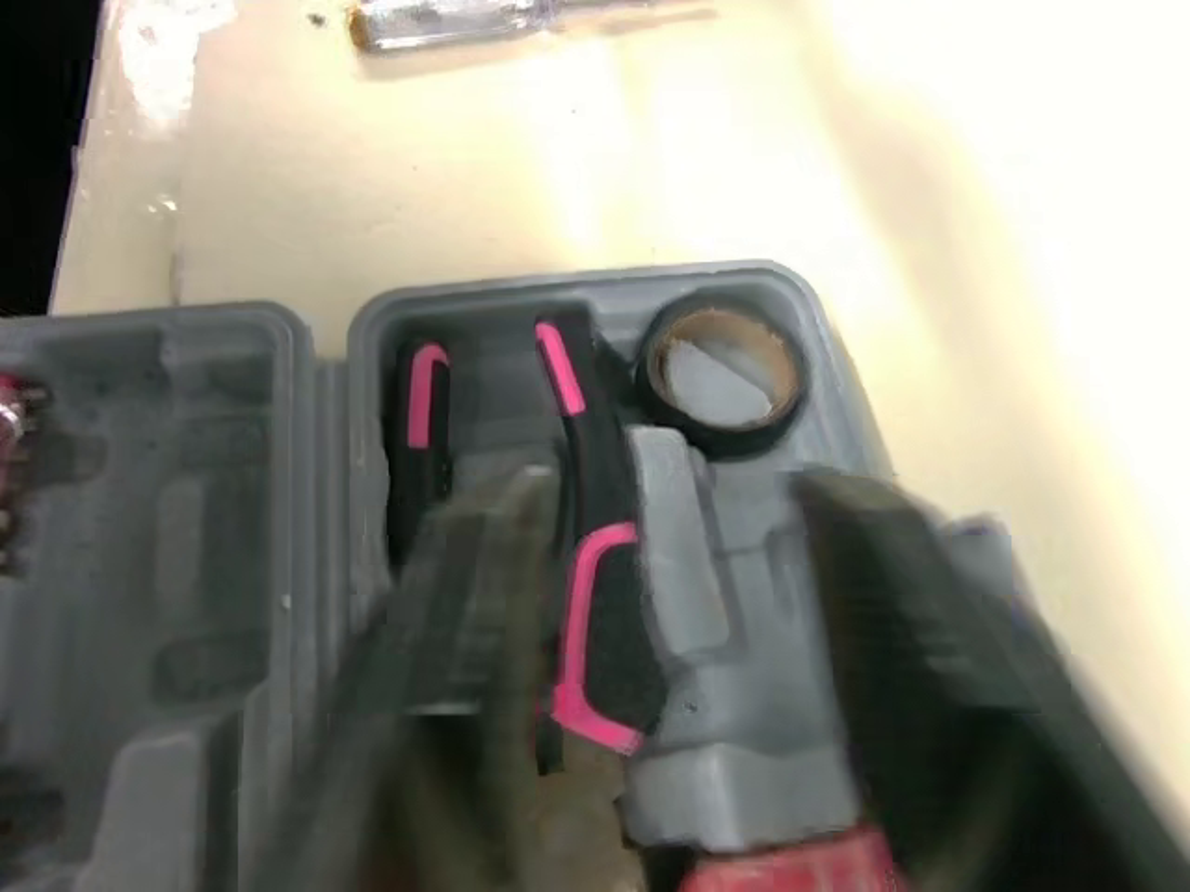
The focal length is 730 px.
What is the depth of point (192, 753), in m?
0.139
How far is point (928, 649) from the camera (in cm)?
6.1
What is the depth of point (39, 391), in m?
0.166
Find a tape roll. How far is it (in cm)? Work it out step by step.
Position in the image: (726, 320)
Opposite edges: (649, 327), (793, 421)
Apparent size = sqrt((793 - 649)**2 + (421 - 327)**2) = 172 px
Physical size ~ 4.3 cm
Depth = focal length * physical size / apparent size = 730 * 4.3 / 172 = 18.2 cm
